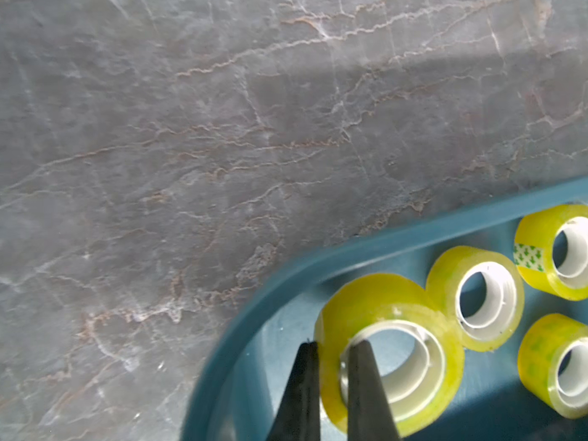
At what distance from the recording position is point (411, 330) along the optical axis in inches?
3.74

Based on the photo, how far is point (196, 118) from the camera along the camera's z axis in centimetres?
12.8

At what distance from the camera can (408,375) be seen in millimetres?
107

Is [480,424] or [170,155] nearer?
[170,155]

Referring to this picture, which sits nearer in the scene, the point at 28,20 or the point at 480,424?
the point at 28,20

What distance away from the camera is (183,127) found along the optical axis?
0.128 m

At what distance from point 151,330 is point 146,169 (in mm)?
65

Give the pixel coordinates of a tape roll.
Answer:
[385,302]

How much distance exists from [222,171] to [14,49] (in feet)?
0.285

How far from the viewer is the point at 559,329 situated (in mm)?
145

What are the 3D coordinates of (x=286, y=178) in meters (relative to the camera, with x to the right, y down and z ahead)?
(-0.003, -0.019, 0.135)

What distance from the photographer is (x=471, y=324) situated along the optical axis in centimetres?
13.7

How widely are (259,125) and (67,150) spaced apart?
3.01 inches

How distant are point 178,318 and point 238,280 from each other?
0.096 ft

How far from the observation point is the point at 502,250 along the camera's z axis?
148 mm

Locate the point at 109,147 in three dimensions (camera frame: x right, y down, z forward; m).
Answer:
(-0.075, -0.029, 0.126)

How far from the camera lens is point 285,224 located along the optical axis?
13.6cm
